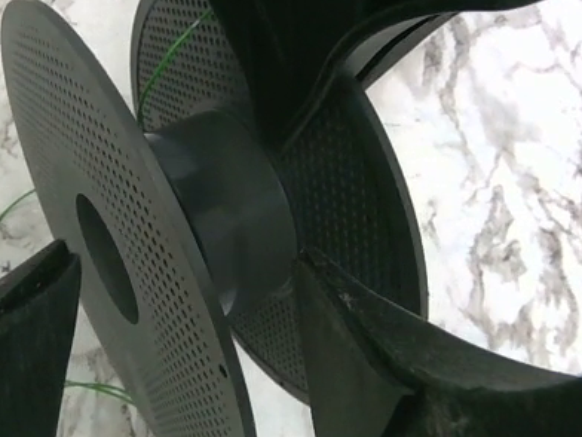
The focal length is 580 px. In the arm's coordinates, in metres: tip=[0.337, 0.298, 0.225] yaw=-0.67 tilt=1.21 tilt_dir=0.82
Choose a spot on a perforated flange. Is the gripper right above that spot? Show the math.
Perforated flange: pixel (107, 199)
Going straight down, the gripper lands at: (183, 261)
Offset right in the image ~ -0.020 m
Offset up in the image ~ 0.020 m
Image right, in the arm's axes = (cos(yaw), sin(yaw)) = (cos(-0.67), sin(-0.67)) = (0.784, -0.621)
Image up, in the arm's axes = (-sin(yaw), cos(yaw)) = (0.621, 0.784)
Move = offset right * image right + offset up * image up = -0.020 * (0.784, -0.621) + 0.020 * (0.621, 0.784) = (-0.003, 0.028) m
Target = tip + move = (0.337, 0.298) + (-0.003, 0.028) = (0.334, 0.326) m
Length of the move = sqrt((-0.003)**2 + 0.028**2) = 0.028 m
Lined up (within 0.02 m)? 0.028 >= 0.02, so no
